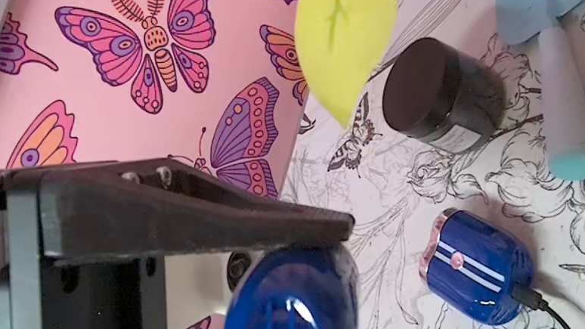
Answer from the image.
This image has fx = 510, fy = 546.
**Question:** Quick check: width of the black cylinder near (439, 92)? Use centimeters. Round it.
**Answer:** Maybe 9 cm.

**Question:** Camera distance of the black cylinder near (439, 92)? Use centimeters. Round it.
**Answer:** It's about 35 cm away.

